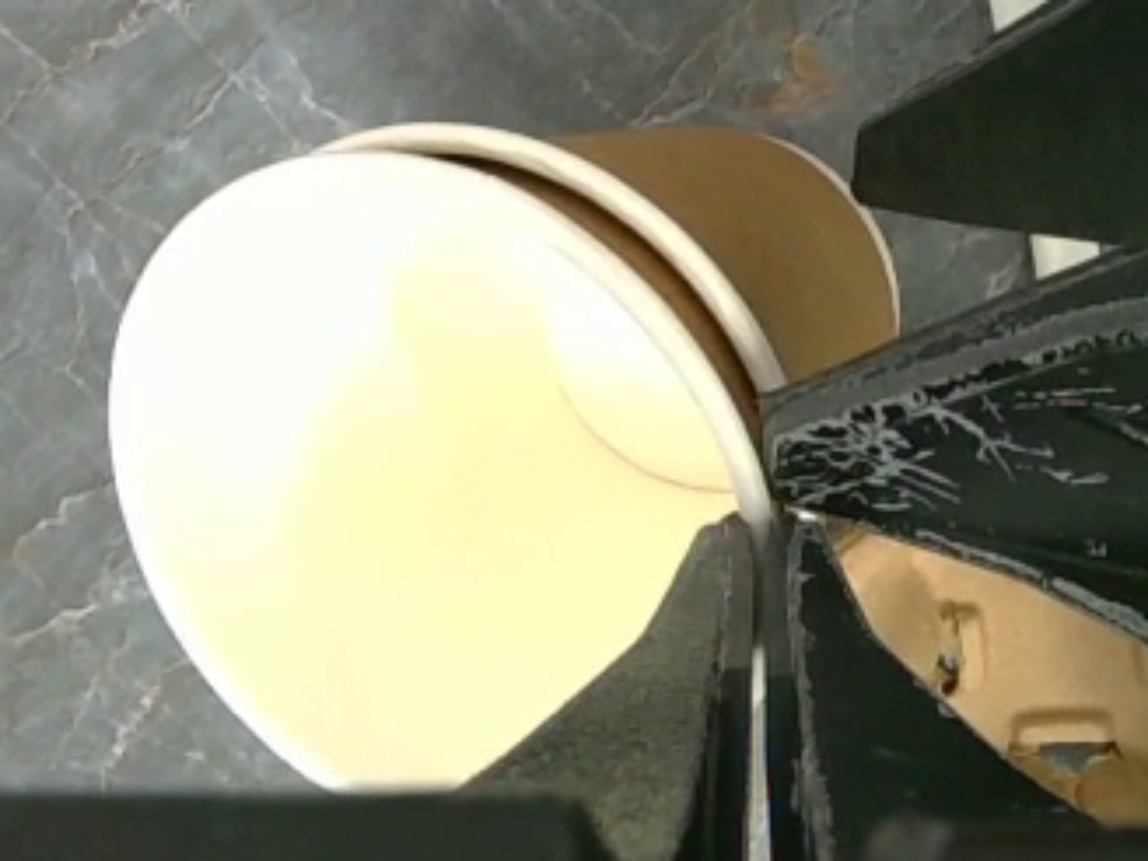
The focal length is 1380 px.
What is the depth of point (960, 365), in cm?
12.4
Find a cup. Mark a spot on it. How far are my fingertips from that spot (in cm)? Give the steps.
Where the fingertips would meet: at (764, 554), depth: about 14.9 cm
Cup: at (435, 386), depth: about 18.8 cm
Ahead = object depth - fingertip depth = 18.8 - 14.9 = 3.9 cm
Right of the fingertips: about -4.5 cm
Down from the fingertips: about -1.8 cm
Straight-line distance = sqrt(ahead^2 + right^2 + down^2) = sqrt(3.9^2 + (-4.5)^2 + (-1.8)^2) = 6.2 cm
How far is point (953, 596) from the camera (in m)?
0.28
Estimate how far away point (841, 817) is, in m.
0.07
